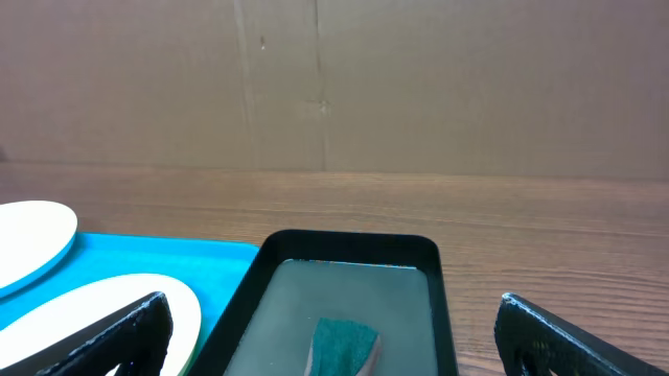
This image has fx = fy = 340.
What vertical jog, in the gripper frame, puts the fingertips in line with the green sponge in inches?
5.9 inches down.

Which way must you shift to be aligned with the black tray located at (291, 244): left or right?
Left.

The green sponge, relative to the gripper: left side or right side?
Right.

How much more must the gripper move forward for its fingers to be level with the green sponge in inches?
4.4 inches.

How far ahead of the fingertips is the black tray, measured along the gripper's pointing direction in inches?
10.1 inches.

